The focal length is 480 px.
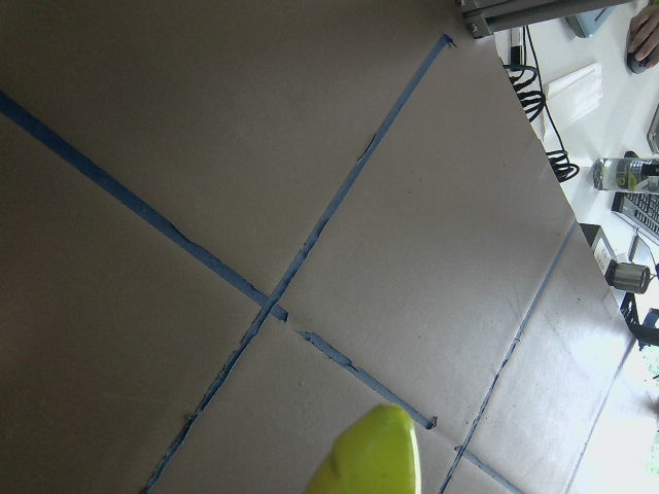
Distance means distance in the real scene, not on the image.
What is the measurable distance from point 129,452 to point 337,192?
274 millimetres

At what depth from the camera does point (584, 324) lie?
83.1 cm

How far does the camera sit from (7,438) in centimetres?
30.8

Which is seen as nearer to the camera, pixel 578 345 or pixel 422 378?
pixel 422 378

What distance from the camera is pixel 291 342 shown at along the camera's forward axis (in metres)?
0.44

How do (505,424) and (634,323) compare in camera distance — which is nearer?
(505,424)

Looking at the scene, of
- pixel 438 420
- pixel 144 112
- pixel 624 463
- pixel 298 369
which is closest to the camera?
pixel 144 112

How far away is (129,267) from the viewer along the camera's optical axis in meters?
0.34

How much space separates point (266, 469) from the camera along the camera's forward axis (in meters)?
0.44

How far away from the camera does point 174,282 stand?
0.36m

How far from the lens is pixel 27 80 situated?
0.29 m

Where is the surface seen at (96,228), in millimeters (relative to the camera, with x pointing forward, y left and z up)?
(323, 158, 14)

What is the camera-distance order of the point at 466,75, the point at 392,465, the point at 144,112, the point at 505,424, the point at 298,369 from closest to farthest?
the point at 392,465 < the point at 144,112 < the point at 298,369 < the point at 466,75 < the point at 505,424

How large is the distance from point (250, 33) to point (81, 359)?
0.27 metres

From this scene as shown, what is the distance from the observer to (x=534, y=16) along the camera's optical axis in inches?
18.33

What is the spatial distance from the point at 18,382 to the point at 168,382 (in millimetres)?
101

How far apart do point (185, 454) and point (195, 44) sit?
0.32m

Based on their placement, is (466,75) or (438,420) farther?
(438,420)

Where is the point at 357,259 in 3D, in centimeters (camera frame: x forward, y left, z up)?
(47.6, -2.8, -1.0)

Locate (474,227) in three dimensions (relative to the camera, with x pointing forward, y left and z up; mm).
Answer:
(588, -177, 27)

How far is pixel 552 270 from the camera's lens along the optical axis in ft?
2.40

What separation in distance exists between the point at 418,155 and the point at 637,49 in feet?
2.57

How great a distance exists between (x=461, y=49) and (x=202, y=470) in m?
0.49
